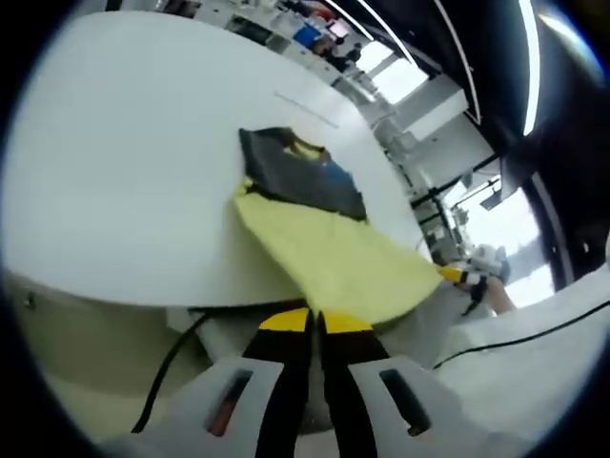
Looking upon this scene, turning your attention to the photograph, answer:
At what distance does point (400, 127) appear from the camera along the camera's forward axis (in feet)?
12.690

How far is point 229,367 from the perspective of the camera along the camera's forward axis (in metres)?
0.053

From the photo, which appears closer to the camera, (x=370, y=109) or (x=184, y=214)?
(x=184, y=214)

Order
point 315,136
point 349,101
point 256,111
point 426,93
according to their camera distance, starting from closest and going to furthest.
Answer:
point 256,111, point 315,136, point 349,101, point 426,93

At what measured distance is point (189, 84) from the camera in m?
0.301

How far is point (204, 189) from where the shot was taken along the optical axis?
9.70 inches

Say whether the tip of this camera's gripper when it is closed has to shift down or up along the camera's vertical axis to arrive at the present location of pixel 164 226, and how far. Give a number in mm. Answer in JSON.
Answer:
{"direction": "up", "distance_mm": 47}

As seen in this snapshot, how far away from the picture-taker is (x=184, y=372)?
130 mm

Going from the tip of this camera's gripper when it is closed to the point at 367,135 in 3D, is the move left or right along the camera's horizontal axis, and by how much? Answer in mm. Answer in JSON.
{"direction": "right", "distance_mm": 298}

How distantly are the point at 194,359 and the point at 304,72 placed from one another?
1.238m

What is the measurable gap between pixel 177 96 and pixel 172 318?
0.383 m

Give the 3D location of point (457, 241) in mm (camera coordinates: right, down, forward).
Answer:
(705, 88, 806)

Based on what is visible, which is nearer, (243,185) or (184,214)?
(184,214)

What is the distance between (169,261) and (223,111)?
31.9 cm

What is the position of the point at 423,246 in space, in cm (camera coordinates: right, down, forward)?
(49.0, 10.1, 79.8)

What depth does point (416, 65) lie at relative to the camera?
14.713 ft

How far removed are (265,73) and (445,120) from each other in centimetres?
480.6

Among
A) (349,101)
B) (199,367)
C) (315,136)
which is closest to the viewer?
(199,367)

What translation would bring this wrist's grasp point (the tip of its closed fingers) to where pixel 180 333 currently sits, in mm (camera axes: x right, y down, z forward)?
(-133, 61, 26)

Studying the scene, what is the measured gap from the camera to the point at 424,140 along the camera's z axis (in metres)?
4.626

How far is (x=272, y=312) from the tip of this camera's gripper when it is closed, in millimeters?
138

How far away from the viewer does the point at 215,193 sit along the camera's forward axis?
25.7 centimetres

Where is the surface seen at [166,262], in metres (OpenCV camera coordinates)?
(-0.159, 0.042, 0.174)

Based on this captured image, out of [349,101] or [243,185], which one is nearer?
[243,185]

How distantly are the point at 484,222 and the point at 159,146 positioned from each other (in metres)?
4.459

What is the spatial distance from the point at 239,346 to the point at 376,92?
556.8cm

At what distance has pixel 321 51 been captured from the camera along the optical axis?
1.828 metres
